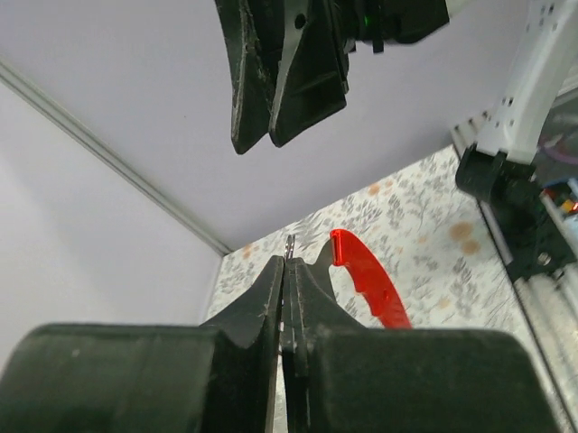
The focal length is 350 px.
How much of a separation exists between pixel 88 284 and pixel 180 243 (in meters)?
0.294

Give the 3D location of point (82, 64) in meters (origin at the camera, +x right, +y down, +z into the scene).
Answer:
(-0.458, -0.345, 0.761)

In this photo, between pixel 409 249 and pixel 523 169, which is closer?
pixel 523 169

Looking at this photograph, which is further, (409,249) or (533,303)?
(409,249)

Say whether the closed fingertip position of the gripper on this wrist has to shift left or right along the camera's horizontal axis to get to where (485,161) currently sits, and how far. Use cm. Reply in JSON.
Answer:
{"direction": "right", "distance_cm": 25.9}

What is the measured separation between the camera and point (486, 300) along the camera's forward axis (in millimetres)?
495

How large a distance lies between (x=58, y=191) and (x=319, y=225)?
23.73 inches

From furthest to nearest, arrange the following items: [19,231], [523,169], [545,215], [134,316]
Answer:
1. [134,316]
2. [19,231]
3. [545,215]
4. [523,169]

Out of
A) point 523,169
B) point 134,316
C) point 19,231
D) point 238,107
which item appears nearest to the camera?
point 238,107

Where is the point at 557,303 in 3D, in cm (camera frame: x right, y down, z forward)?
(33.6, 10.3, 43.7)

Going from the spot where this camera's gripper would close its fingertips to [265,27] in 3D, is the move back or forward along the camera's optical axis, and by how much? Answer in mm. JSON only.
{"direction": "forward", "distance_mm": 98}

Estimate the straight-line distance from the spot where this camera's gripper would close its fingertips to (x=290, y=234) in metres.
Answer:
0.768

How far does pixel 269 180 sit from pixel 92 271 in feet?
1.537

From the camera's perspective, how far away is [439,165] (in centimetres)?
73.2

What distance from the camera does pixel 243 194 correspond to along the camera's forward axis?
3.183ft

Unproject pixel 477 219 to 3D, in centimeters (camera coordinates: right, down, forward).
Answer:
(31.4, -0.3, 58.9)

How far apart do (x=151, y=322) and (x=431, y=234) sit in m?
0.662

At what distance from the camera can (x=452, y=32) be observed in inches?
25.55

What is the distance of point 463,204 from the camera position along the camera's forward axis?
62.7 centimetres

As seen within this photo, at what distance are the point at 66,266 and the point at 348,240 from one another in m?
0.742

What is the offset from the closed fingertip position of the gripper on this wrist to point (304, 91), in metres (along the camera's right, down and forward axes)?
(0.013, -0.104, 0.081)

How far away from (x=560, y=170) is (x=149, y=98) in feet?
2.683

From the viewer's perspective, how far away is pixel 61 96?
32.17 inches

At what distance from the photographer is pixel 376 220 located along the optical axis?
2.451ft

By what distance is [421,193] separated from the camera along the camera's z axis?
713 millimetres

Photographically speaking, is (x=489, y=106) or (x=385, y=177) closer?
(x=489, y=106)

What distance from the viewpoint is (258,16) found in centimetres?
24.5
